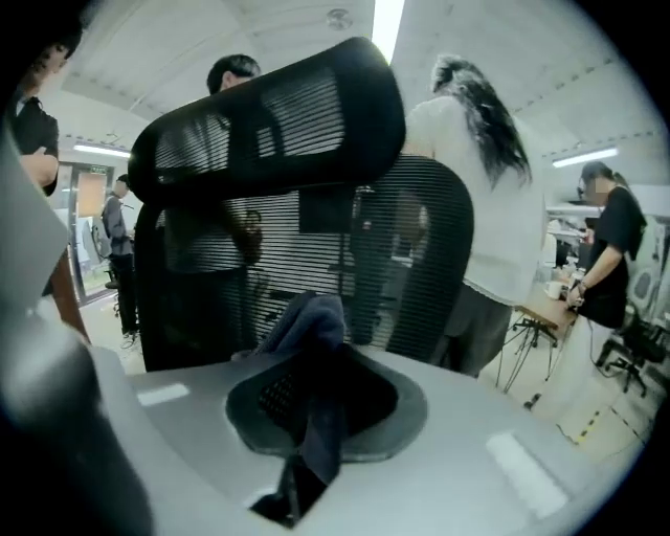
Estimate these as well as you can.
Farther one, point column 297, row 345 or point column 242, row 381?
It's point column 297, row 345.
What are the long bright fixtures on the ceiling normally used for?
Lighting the room
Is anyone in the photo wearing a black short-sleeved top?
Yes, someone is
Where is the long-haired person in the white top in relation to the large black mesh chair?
The person is standing next to the chair, on its right side in the view.
